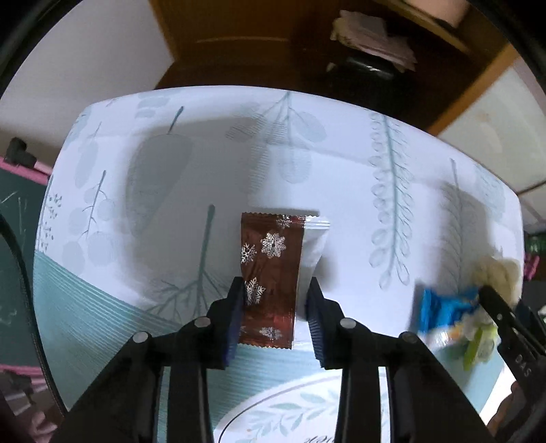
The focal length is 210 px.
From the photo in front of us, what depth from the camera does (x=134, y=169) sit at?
13.8 centimetres

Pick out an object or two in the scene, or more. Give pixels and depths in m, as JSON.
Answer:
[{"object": "leaf-patterned tablecloth", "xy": [171, 170], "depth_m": 0.137}, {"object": "blue packet", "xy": [440, 307], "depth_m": 0.112}, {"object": "round printed mat", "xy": [290, 409], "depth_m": 0.109}]

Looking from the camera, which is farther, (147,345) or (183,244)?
(183,244)

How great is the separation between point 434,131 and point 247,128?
0.614m

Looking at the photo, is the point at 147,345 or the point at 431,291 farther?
the point at 431,291

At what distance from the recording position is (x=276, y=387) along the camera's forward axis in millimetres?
113

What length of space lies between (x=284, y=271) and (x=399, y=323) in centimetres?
9.6

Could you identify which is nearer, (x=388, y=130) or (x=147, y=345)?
(x=147, y=345)

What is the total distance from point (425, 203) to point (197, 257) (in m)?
0.174

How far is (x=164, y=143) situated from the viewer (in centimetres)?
14.1

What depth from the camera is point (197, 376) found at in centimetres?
5.0

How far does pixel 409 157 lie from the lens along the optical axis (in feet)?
0.457

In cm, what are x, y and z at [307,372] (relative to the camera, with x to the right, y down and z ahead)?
(2.4, 9.4, 11.5)

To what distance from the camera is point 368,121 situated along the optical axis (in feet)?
0.474

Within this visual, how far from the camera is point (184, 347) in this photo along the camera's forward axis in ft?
0.204

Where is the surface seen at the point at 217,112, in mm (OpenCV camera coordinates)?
(-43, -95, 145)

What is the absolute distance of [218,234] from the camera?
0.425 feet

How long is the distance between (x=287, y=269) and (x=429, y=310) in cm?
11.4
